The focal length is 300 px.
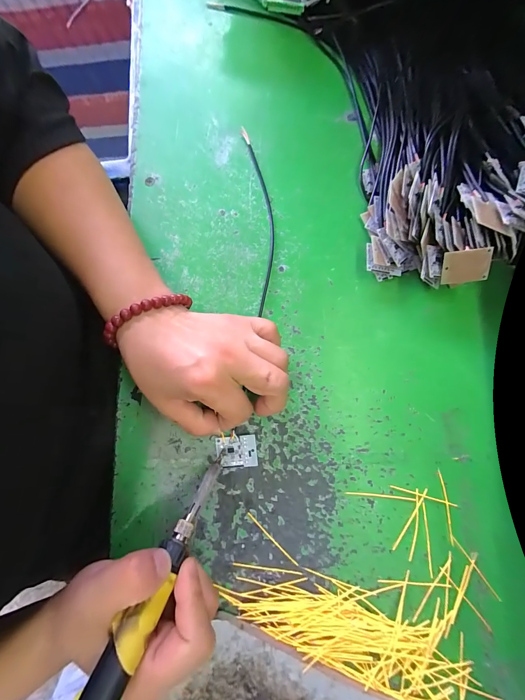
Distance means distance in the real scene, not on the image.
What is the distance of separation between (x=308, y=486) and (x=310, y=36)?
0.436 meters

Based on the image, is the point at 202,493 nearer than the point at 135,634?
No

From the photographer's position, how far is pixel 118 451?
0.819 ft

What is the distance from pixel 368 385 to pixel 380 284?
0.089 meters

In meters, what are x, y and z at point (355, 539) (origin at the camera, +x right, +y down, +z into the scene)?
(0.071, 0.146, 0.233)

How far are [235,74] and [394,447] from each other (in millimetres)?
391

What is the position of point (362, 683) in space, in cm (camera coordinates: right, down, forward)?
(7.1, 23.6, 21.4)

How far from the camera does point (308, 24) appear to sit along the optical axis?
0.993ft

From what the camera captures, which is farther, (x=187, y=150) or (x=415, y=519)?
(x=187, y=150)

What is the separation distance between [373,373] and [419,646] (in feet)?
0.642

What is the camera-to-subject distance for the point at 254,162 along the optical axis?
0.288 meters

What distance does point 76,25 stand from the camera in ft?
2.205

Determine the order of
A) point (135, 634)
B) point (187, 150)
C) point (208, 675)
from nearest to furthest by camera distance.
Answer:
1. point (135, 634)
2. point (208, 675)
3. point (187, 150)

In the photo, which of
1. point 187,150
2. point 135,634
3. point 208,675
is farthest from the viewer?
point 187,150

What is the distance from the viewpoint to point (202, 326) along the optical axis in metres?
0.220

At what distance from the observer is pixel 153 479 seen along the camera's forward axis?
0.244 meters

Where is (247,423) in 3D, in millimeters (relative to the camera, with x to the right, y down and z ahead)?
(-12, 61, 250)

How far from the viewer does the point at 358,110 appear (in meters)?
0.290

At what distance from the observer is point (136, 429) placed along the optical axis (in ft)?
0.825

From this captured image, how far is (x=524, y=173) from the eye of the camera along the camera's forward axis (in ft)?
0.744

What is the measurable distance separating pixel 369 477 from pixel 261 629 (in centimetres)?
13.6

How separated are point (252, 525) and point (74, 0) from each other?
3.332ft

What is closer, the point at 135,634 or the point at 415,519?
the point at 135,634
